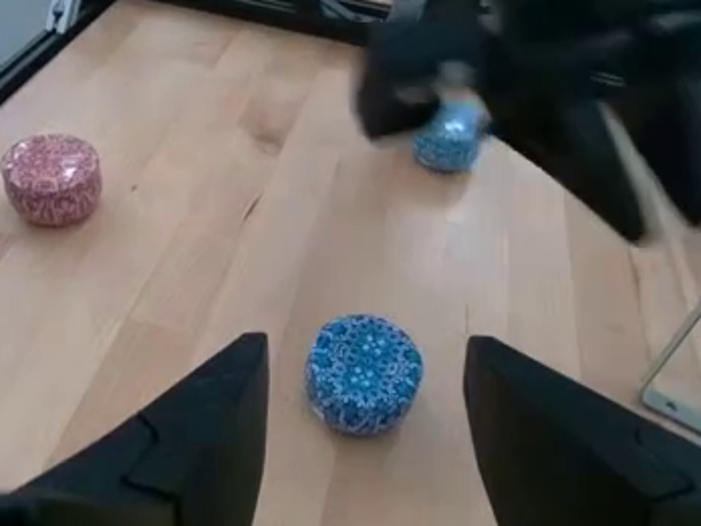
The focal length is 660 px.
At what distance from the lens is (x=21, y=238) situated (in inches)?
16.43

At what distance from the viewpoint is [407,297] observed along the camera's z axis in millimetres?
440

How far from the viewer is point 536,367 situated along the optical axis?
0.307 ft

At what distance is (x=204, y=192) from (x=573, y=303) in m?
0.28

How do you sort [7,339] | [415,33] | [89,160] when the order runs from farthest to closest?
[89,160] > [7,339] > [415,33]

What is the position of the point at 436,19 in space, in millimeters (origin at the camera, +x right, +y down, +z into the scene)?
(30, -87, 234)

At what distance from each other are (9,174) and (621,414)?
0.42 metres

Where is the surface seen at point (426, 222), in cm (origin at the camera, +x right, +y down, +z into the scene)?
(5.6, -3.1, 49.7)

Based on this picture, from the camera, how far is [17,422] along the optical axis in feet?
1.08

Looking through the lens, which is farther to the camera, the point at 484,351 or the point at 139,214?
the point at 139,214

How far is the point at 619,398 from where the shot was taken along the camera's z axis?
411mm

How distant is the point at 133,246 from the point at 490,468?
0.38 meters

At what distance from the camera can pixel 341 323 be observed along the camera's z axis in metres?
0.36

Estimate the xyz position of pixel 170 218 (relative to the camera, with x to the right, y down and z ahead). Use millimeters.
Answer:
(-128, -31, 455)

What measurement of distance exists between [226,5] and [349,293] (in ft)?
1.32

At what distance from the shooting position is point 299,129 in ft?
1.83

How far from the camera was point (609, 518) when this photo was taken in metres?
0.07

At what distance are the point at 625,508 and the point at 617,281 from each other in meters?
0.46

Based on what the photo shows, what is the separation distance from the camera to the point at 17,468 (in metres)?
0.31

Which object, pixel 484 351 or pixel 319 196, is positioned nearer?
pixel 484 351

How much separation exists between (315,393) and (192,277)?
128 mm

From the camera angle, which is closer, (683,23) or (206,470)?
(206,470)

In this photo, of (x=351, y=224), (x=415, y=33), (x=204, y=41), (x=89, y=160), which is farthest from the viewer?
(x=204, y=41)
